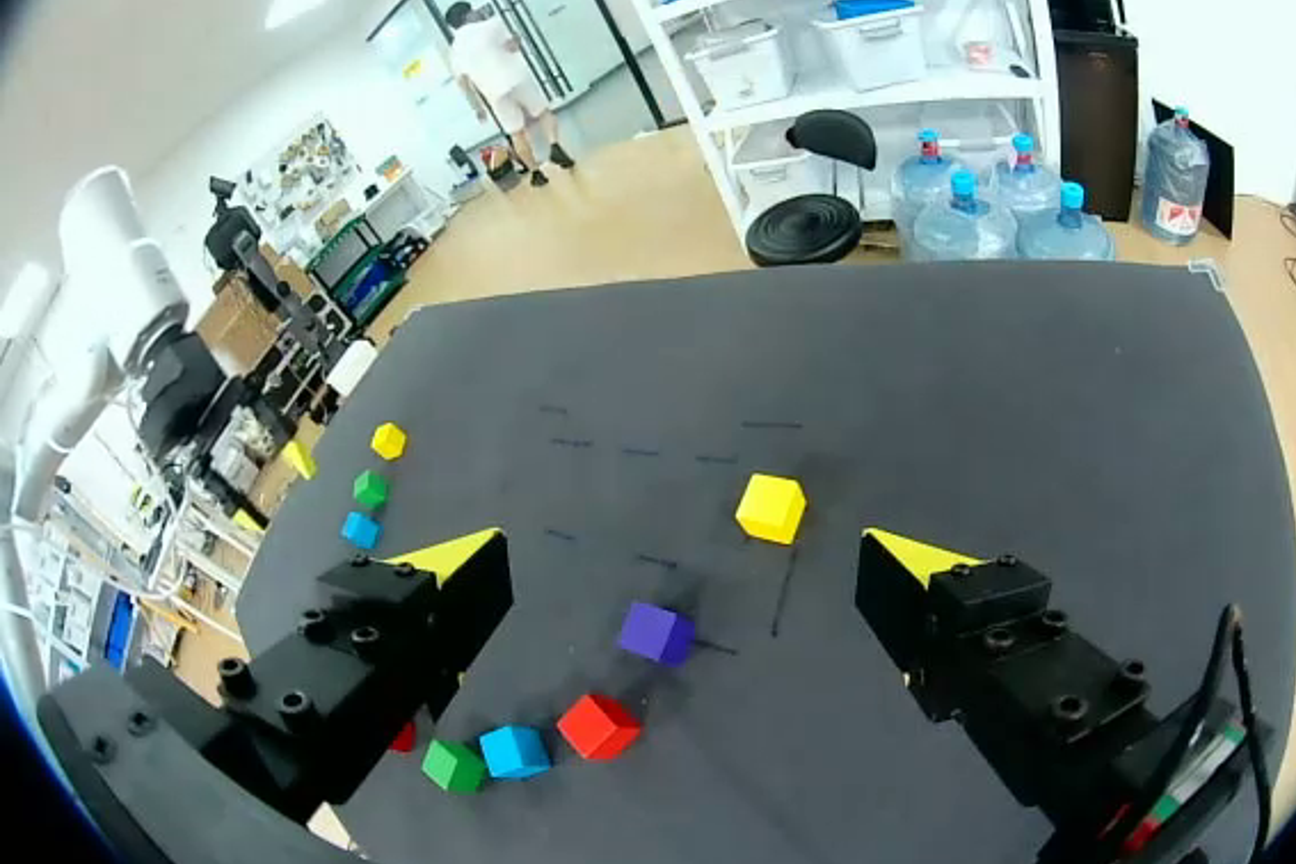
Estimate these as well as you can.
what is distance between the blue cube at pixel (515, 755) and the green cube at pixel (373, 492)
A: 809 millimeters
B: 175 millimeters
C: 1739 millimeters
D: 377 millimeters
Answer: D
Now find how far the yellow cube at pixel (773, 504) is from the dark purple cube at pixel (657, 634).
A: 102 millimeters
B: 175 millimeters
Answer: A
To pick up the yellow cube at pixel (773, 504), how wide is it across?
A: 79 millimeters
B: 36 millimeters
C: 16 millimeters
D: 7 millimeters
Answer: B
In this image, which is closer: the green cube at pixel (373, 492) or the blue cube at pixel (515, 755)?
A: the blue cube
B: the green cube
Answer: A
